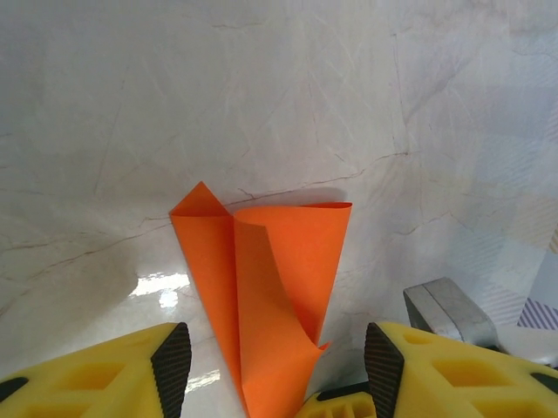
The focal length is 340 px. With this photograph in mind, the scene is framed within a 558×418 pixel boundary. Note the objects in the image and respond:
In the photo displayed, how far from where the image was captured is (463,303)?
14.8cm

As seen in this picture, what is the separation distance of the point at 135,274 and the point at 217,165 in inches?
1.60

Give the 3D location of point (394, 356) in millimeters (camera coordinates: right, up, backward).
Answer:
(26, -31, -72)

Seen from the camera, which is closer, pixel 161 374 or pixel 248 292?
pixel 161 374

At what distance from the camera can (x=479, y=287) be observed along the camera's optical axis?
0.339 meters

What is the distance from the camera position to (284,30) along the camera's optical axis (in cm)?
10.7

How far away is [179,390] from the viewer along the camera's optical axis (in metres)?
0.084

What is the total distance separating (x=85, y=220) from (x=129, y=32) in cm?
4.8

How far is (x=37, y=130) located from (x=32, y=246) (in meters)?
0.028

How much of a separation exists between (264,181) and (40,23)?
7.4 centimetres

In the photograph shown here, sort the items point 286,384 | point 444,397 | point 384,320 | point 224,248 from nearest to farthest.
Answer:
point 444,397
point 224,248
point 286,384
point 384,320

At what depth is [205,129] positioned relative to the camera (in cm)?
10.1

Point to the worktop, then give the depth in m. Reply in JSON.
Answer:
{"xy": [261, 105], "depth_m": 0.111}

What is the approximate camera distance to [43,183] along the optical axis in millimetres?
79

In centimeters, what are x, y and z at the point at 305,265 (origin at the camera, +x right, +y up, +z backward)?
(1.2, -2.2, -13.6)

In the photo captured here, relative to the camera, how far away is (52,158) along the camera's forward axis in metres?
0.078

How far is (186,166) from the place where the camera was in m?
0.100
